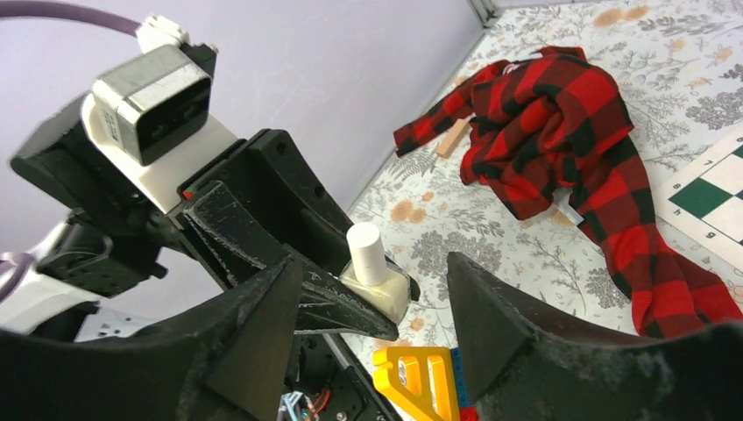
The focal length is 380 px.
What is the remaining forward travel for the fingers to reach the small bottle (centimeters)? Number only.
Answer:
1.5
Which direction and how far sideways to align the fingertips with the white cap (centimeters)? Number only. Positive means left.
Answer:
0.5
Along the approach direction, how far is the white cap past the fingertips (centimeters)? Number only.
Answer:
2.2
